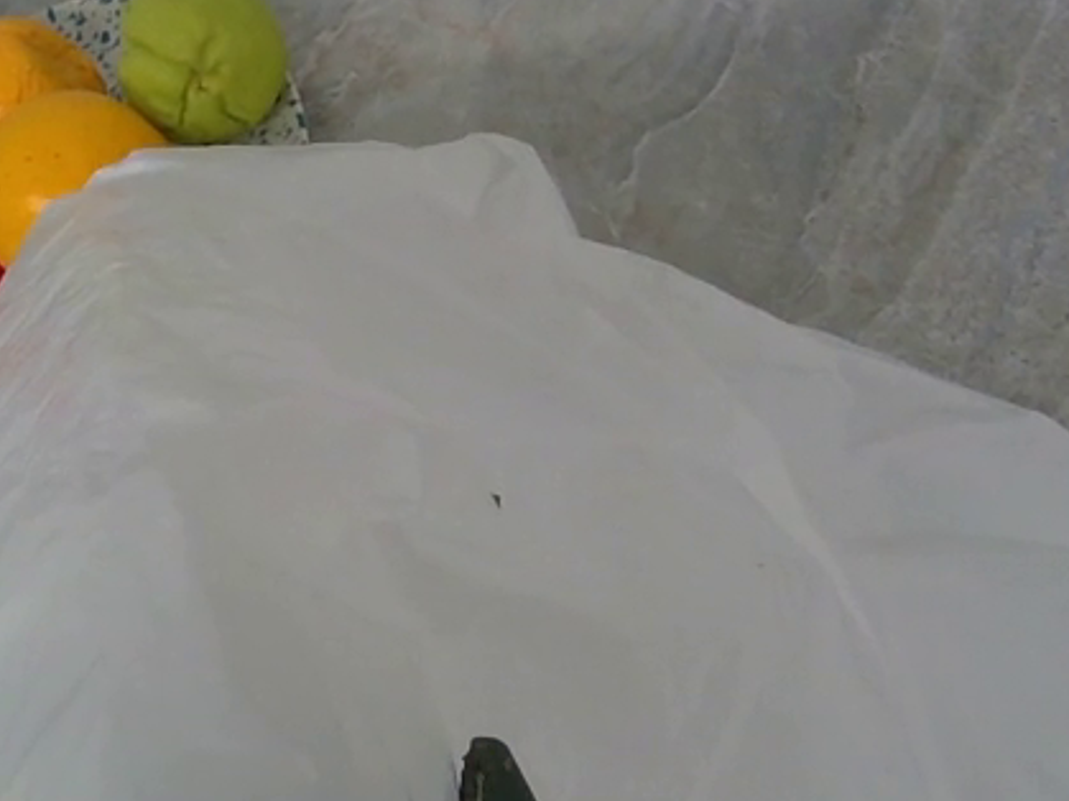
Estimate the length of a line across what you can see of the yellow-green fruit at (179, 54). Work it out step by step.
Actual size ≈ 6.3 cm
Edges: (121, 54), (287, 54)
Apparent size = 287 - 121 = 166 px
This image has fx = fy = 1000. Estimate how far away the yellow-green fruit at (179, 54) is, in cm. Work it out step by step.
Depth = focal length * actual size / apparent size = 1000 * 6.3 / 166 = 38.0 cm
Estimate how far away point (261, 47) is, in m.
0.39
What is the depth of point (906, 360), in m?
0.32
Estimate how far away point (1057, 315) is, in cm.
31.0
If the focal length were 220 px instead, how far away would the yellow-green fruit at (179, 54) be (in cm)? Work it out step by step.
Depth = focal length * actual size / apparent size = 220 * 6.3 / 166 = 8.3 cm
